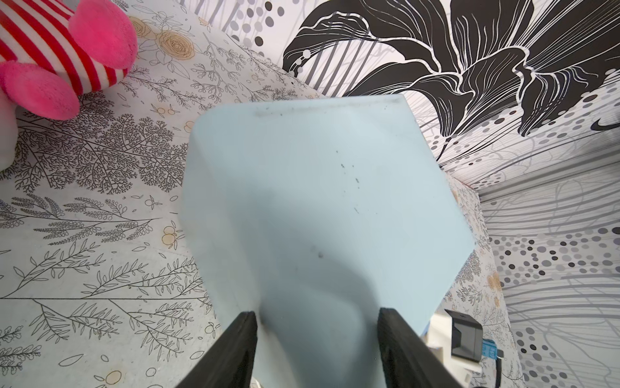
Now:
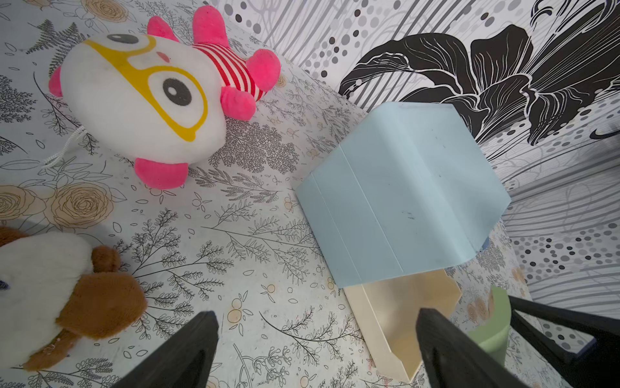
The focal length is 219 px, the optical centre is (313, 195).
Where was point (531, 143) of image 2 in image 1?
[522, 133]
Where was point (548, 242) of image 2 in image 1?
[531, 243]
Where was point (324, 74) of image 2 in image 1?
[258, 41]
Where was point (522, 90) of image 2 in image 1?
[516, 69]
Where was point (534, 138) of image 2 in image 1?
[525, 128]
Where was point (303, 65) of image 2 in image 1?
[228, 28]
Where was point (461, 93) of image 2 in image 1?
[439, 71]
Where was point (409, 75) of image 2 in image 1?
[371, 45]
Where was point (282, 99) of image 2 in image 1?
[183, 78]
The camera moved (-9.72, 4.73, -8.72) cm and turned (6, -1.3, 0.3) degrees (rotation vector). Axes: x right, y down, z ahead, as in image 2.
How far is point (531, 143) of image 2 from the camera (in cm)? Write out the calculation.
In image 1: (522, 133)
Lens distortion: small
With the camera's turn undone = (522, 133) rotated by (-6, 1.3, -0.3) degrees = (526, 155)
Parallax in y = 155 - 143 = 12 px
Pixels from centre = 155 - 195 = -40 px
Depth = (focal length * move down - pixels from centre * move ahead) / parallax = (219 * 4.73 - (-40) * (-8.72)) / 12 = (1035.87 - 348.8) / 12 = 687.07 / 12 = 57.3 cm
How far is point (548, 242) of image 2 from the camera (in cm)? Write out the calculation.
In image 1: (531, 243)
Lens distortion: small
With the camera's turn undone = (531, 243) rotated by (-6, 1.3, -0.3) degrees = (548, 268)
Parallax in y = 268 - 242 = 26 px
Pixels from centre = 268 - 195 = 73 px
Depth = (focal length * move down - pixels from centre * move ahead) / parallax = (219 * 4.73 - 73 * (-8.72)) / 26 = (1035.87 - (-636.56)) / 26 = 1672.43 / 26 = 64.3 cm
